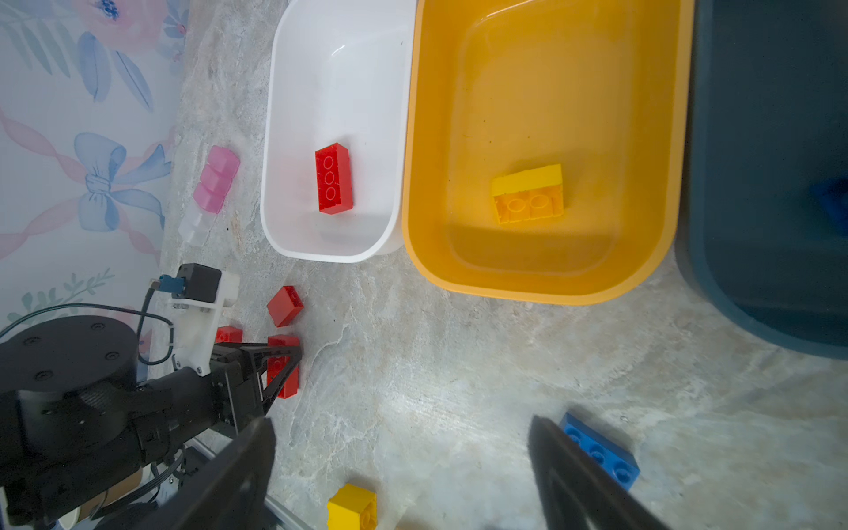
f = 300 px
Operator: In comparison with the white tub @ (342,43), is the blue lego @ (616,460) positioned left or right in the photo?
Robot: right
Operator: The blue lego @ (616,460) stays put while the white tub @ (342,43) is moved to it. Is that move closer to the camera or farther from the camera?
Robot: closer
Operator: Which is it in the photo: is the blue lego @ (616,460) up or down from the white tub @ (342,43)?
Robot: down
